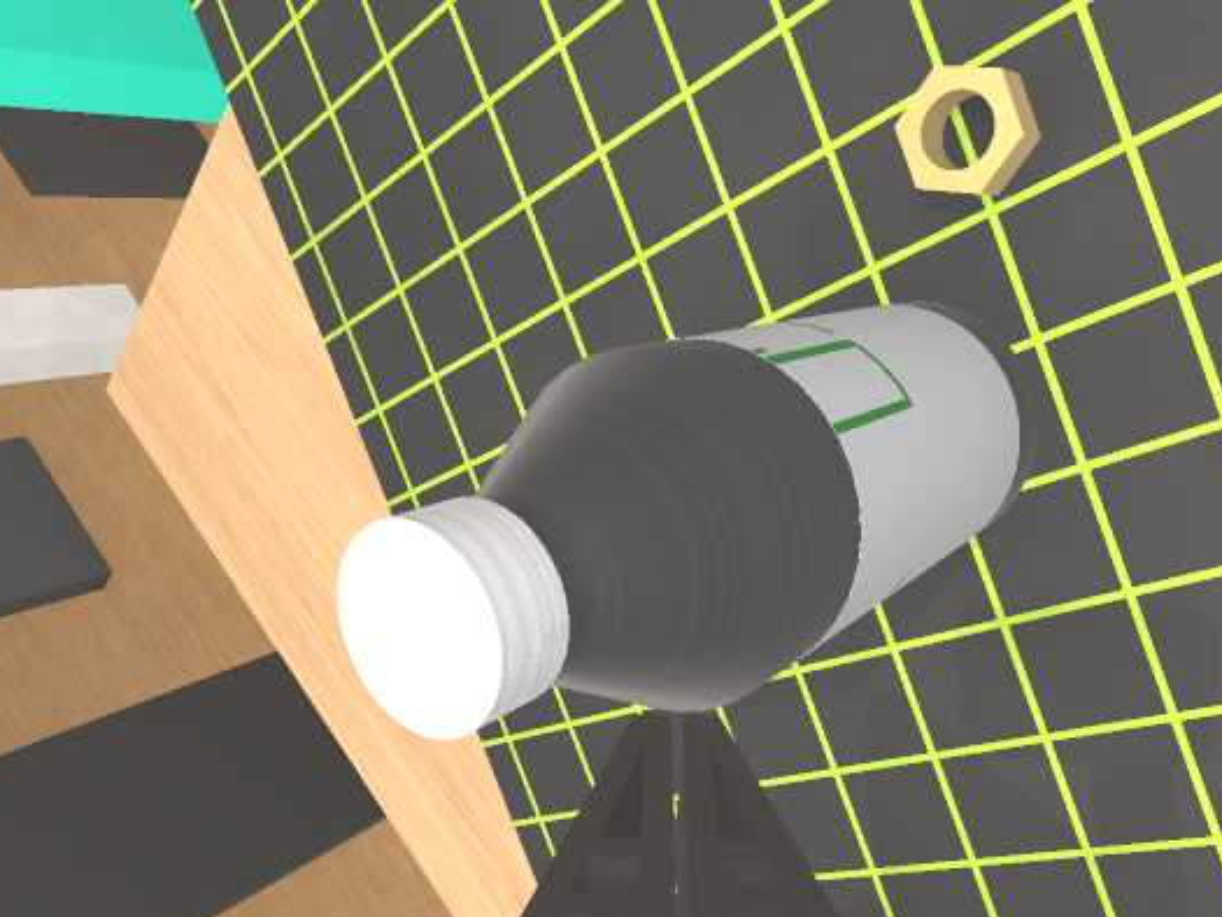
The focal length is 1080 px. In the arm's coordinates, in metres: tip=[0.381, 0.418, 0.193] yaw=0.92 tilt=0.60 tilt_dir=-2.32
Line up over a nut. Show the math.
Nut: at (936, 112)
Going straight down, the gripper lands at: (1082, 473)
Offset right in the picture ≈ -0.042 m
Offset up in the picture ≈ 0.078 m
Picture right, in the arm's axes = (cos(yaw), sin(yaw)) = (cos(0.92), sin(0.92)) = (0.606, 0.796)
Picture up, in the arm's axes = (-sin(yaw), cos(yaw)) = (-0.796, 0.606)
Move = offset right × picture right + offset up × picture up = -0.042 × (0.606, 0.796) + 0.078 × (-0.796, 0.606) = (-0.088, 0.014) m
Target = tip + move = (0.381, 0.418) + (-0.088, 0.014) = (0.293, 0.432) m
Length of the move = √((-0.088)² + 0.014²) = 0.089 m
Lined up before the move (within 0.02 m)? 0.089 ≥ 0.02, so no
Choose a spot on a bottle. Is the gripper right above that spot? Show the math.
Bottle: at (692, 515)
Going straight down, the gripper lands at: (1082, 473)
Offset right in the picture ≈ -0.024 m
Offset up in the picture ≈ 0.016 m (as if seen from straight overhead; perspective puts the point's pixel below the landing spot)
Picture right, in the arm's axes = (cos(yaw), sin(yaw)) = (cos(0.92), sin(0.92)) = (0.606, 0.796)
Picture up, in the arm's axes = (-sin(yaw), cos(yaw)) = (-0.796, 0.606)
Move = offset right × picture right + offset up × picture up = -0.024 × (0.606, 0.796) + 0.016 × (-0.796, 0.606) = (-0.027, -0.009) m
Target = tip + move = (0.381, 0.418) + (-0.027, -0.009) = (0.354, 0.409) m
Length of the move = √((-0.027)² + (-0.009)²) = 0.028 m
Lined up (within 0.02 m)? 0.028 ≥ 0.02, so no
